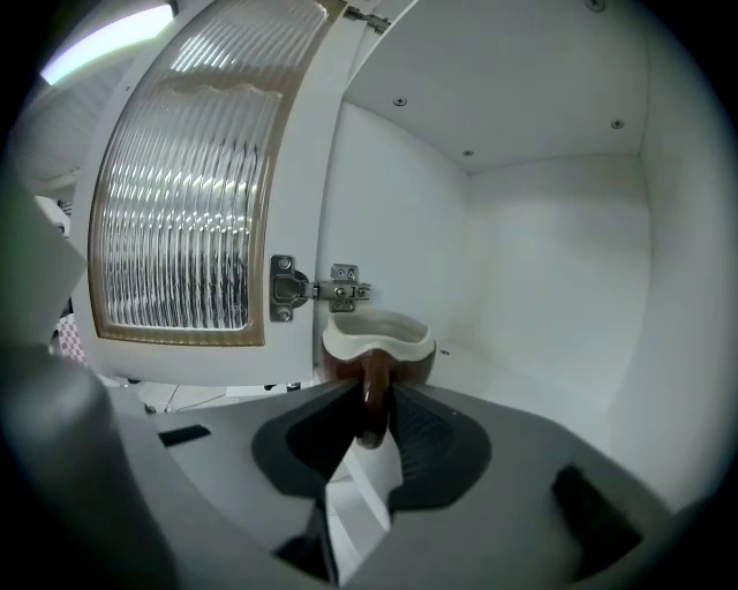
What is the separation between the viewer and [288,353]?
6.23 inches

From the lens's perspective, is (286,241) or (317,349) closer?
(286,241)

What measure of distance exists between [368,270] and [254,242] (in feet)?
0.369

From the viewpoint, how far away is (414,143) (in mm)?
186

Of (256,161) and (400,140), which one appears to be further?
(400,140)

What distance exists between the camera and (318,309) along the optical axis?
164 millimetres

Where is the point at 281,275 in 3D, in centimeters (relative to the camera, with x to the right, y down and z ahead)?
(-7.8, -1.5, 14.2)

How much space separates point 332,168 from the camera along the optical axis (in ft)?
0.478

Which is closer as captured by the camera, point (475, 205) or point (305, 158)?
point (305, 158)

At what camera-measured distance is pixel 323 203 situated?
5.86 inches

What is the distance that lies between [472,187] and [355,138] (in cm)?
21.7

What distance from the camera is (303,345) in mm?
164

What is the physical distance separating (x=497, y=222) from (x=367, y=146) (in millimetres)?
217

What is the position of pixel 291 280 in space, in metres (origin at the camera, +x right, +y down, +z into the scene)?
(-0.071, -0.011, 0.147)

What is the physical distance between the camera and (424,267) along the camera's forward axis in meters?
0.227

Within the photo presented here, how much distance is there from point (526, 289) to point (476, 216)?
142 mm

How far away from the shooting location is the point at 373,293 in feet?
0.626

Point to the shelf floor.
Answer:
(518, 382)
